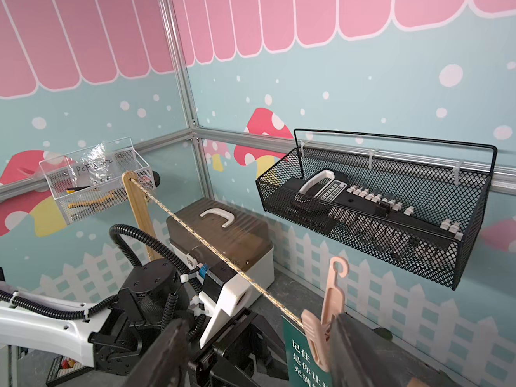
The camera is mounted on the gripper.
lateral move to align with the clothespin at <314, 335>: right: 4 cm
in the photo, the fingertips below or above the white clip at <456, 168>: below
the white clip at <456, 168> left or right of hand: right
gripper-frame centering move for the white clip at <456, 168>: right: 30 cm / down: 6 cm
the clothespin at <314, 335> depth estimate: 18 cm
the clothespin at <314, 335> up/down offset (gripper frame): down: 8 cm
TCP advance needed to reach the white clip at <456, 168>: 32 cm
